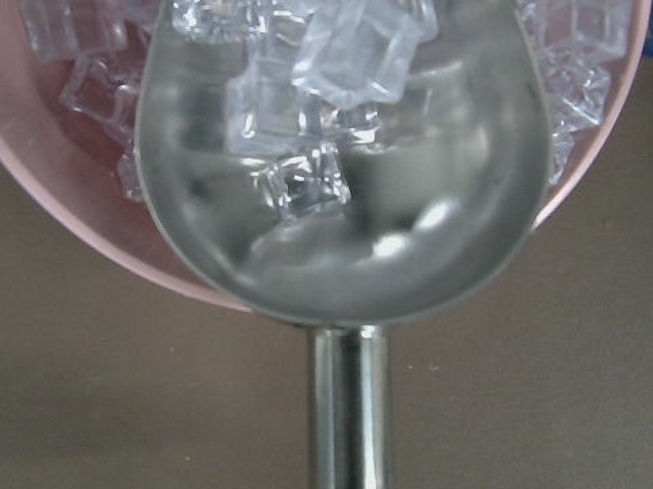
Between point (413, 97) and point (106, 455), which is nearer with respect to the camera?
point (413, 97)

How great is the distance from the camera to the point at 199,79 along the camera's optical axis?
16.4 centimetres

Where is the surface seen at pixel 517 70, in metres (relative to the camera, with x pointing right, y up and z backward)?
(0.051, 0.047, -0.168)

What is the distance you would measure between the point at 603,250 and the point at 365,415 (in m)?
0.182

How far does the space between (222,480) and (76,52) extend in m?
0.164

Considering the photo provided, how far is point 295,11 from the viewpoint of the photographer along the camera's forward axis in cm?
16.8

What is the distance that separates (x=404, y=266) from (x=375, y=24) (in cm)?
6.8

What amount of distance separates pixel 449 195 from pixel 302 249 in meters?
0.040

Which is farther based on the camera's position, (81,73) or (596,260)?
(596,260)

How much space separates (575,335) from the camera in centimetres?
26.6

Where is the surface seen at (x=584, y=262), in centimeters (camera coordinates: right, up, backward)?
(10.9, -0.8, -27.1)

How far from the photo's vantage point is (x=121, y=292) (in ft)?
0.796

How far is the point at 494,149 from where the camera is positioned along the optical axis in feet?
0.531

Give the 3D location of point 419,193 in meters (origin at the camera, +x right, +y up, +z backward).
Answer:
(0.024, 0.013, -0.159)

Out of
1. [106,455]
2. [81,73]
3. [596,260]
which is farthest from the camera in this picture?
[596,260]

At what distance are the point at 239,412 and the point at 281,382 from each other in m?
0.020

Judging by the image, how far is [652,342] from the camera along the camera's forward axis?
0.271 metres

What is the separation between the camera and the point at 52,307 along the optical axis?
0.238 metres

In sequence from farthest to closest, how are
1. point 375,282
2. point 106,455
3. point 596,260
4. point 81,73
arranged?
point 596,260, point 106,455, point 81,73, point 375,282

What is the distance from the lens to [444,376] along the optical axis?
25.6 centimetres

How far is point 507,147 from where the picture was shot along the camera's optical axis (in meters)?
0.161

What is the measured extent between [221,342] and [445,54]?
0.455 feet
